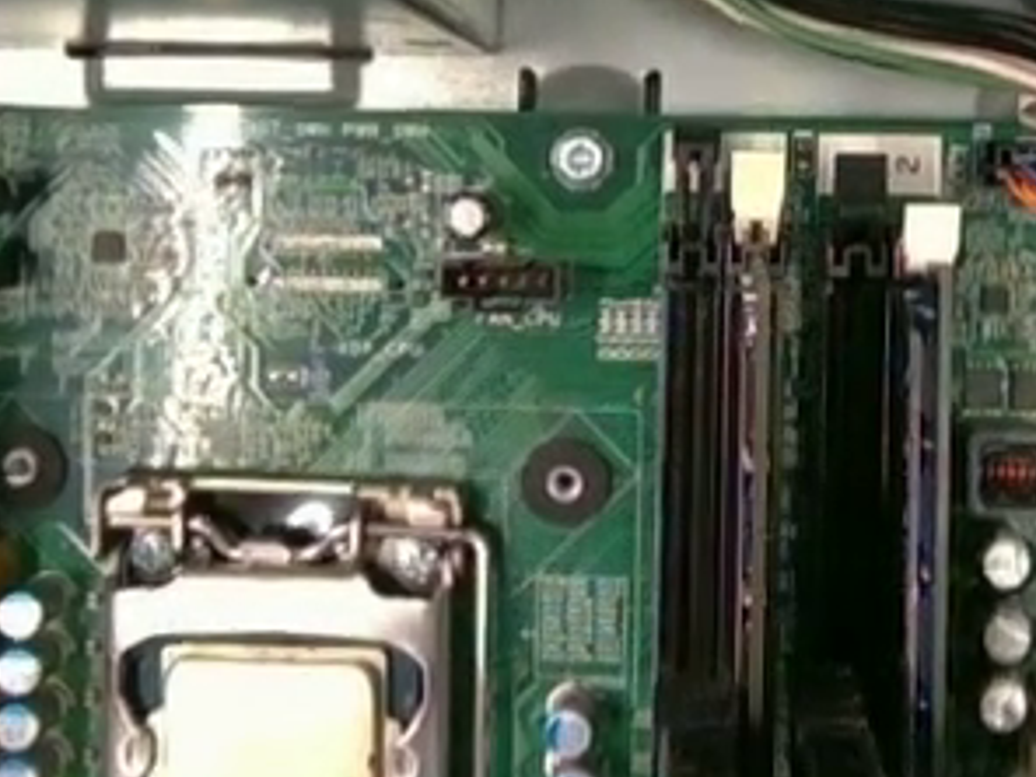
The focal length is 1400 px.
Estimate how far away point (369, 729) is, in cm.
18.1
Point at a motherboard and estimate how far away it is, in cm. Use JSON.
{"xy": [113, 512], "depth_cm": 18.4}
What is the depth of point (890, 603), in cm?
16.4
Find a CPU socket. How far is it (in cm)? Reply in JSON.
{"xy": [302, 624], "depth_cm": 18.1}
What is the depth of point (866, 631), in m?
0.169
